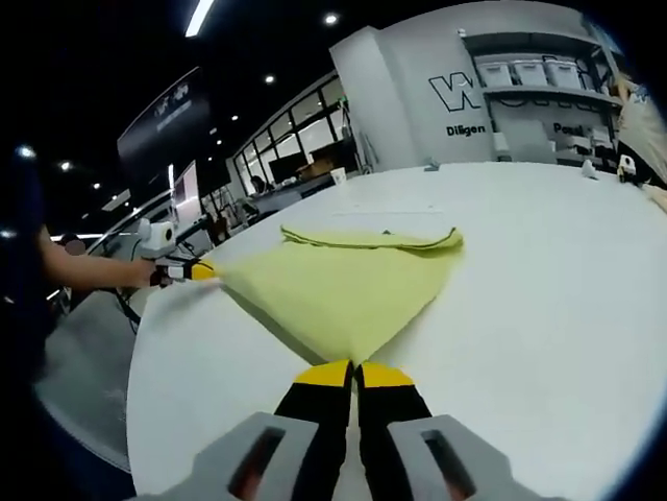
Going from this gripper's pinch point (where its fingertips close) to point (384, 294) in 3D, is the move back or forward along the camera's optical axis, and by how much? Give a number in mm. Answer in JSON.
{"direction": "forward", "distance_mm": 67}

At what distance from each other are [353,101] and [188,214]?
8.107 ft

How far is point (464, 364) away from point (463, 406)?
31 mm

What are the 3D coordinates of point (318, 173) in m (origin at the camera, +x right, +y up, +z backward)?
(-0.330, 1.008, -2.374)

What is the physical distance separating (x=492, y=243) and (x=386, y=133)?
8.439 ft

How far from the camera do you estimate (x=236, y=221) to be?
13.790 feet

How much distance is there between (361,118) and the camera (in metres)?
2.346

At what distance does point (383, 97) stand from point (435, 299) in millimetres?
2693

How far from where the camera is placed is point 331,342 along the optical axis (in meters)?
0.157

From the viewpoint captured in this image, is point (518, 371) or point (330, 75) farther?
point (330, 75)

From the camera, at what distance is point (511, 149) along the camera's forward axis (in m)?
1.256

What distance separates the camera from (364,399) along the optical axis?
0.234 feet

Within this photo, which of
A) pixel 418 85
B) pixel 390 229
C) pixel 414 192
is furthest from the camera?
pixel 418 85

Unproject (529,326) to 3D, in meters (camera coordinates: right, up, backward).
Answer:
(0.134, -0.047, -0.115)

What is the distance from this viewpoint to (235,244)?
644mm

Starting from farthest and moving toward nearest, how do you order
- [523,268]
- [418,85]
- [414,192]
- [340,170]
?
[418,85] → [340,170] → [414,192] → [523,268]

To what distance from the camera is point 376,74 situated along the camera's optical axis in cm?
186.4

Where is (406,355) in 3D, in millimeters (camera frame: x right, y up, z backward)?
(42, -66, -141)

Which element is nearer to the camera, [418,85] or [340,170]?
[340,170]

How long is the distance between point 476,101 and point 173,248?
2.724 m

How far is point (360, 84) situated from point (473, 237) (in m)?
2.805

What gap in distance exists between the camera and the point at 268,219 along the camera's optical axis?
84.6 centimetres

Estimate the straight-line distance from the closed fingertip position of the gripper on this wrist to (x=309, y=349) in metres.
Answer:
0.066

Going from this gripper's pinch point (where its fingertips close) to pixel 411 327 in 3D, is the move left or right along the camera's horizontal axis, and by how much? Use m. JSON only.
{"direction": "right", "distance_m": 0.039}

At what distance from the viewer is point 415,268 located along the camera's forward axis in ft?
0.740

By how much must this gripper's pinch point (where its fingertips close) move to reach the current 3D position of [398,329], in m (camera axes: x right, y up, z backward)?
(0.026, 0.006, -0.026)

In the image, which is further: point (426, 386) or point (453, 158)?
point (453, 158)
